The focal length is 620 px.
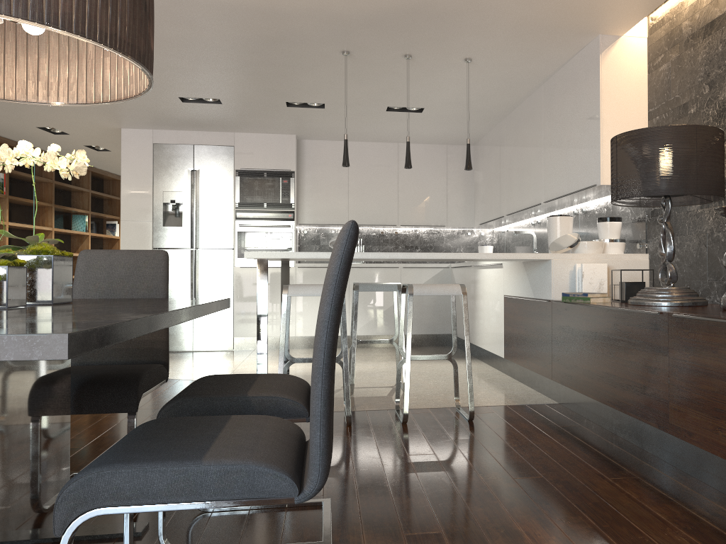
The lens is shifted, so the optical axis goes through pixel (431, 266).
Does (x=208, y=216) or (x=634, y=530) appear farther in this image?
(x=208, y=216)

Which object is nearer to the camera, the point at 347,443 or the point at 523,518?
the point at 523,518

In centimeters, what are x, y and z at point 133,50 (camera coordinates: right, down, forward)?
(-78, -57, 164)

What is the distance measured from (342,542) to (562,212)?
432cm

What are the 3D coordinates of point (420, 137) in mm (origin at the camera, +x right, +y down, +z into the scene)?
(-136, -1527, 7430)

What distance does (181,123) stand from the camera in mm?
6731

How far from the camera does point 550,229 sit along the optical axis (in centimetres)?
452

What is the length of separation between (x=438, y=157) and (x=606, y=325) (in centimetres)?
483

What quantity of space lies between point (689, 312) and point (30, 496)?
2.53 m

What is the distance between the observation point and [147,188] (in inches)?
275

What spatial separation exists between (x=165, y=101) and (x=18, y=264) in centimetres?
466

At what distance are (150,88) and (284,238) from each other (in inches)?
214

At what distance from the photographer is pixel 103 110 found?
20.3 ft

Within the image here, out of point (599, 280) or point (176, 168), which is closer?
point (599, 280)

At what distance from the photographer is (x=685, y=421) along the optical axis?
262 centimetres

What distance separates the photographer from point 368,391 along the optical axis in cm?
458

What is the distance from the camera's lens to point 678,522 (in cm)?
214

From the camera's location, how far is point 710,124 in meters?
3.61

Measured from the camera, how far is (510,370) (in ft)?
17.1

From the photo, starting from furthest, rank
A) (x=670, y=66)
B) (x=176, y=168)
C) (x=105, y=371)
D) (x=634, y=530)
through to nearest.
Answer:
(x=176, y=168) > (x=670, y=66) > (x=105, y=371) > (x=634, y=530)

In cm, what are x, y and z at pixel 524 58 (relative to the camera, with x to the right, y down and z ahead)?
(70, -157, 473)

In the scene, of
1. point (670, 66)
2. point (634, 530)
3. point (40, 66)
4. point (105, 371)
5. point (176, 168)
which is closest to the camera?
point (40, 66)

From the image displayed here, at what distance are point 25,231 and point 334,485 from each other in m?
7.66
